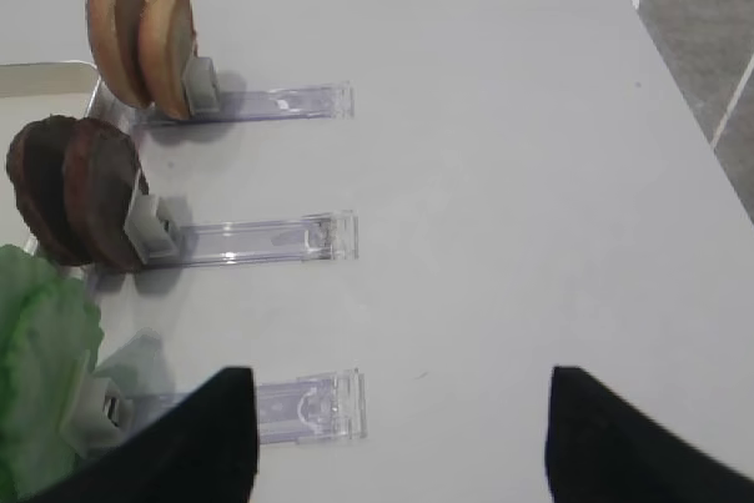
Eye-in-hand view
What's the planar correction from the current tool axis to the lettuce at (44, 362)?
13.6 cm left, 4.8 cm down
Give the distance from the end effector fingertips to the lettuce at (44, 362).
17.8 cm
